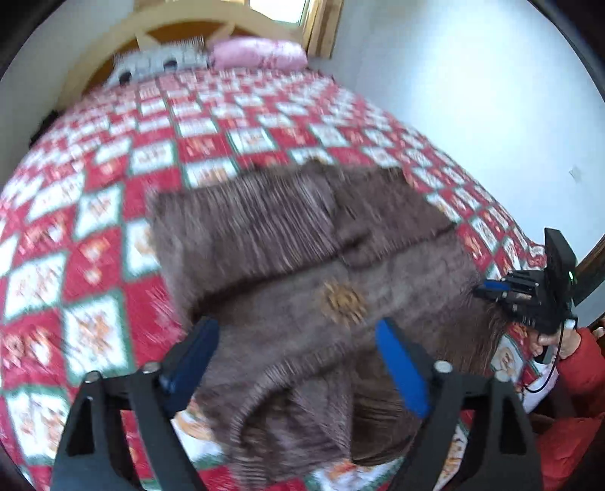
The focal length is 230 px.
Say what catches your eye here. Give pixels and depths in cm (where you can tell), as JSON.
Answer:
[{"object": "pink pillow", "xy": [257, 54]}, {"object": "red sleeve", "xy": [582, 362]}, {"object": "white wall", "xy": [472, 94]}, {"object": "grey-white pillow", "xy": [159, 62]}, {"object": "brown knitted sweater", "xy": [302, 241], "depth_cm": 26.1}, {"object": "wooden headboard", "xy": [181, 19]}]

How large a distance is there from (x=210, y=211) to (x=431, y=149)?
2.532 feet

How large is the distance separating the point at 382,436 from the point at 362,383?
2.32 inches

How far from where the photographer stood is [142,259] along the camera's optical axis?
0.712 ft

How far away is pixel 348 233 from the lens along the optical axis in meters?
0.271

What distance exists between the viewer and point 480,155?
1.075 metres

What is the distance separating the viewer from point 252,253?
0.787ft

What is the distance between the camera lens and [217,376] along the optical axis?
164 millimetres

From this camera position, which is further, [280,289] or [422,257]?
[422,257]

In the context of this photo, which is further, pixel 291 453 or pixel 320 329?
pixel 320 329

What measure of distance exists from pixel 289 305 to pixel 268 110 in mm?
537

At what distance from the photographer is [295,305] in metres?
0.218

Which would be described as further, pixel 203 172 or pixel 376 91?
pixel 376 91

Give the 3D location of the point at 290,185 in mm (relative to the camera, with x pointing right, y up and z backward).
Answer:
(-7, 100, -311)

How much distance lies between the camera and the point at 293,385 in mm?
170

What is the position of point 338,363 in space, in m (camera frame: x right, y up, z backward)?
(0.039, -0.095, -0.189)

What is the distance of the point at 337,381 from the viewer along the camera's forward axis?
0.177 meters

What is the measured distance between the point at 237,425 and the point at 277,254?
6.83 inches
